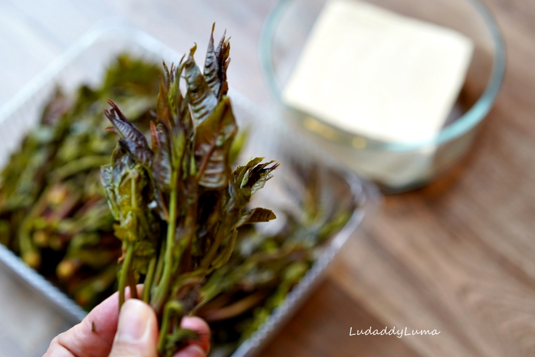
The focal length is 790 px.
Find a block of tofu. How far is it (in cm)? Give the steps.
Position in the image: (379, 72)
Opposite edges: (297, 63), (464, 80)
Size in the image = √((464 - 297)² + (80 - 63)²) = 168 px
Real size ≈ 9.9 cm
Distance = focal length × real size / size in the image = 790 × 9.9 / 168 = 46.6 cm
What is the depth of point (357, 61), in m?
0.47
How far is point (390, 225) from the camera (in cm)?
44.5
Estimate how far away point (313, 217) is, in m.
0.41
